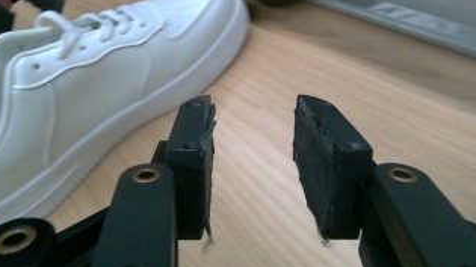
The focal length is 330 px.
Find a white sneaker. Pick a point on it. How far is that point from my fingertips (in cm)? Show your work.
Where the fingertips would meet: at (253, 124), depth ≈ 11.2 cm
White sneaker: at (86, 76), depth ≈ 22.0 cm
Ahead = object depth − fingertip depth = 22.0 − 11.2 = 10.8 cm
Right of the fingertips ≈ -10.3 cm
Down from the fingertips ≈ -2.6 cm
Distance = √(ahead² + right² + down²) = √(10.8² + (-10.3)² + (-2.6)²) = 15.1 cm
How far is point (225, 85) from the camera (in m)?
0.28
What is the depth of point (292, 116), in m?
0.24
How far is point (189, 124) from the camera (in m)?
0.09
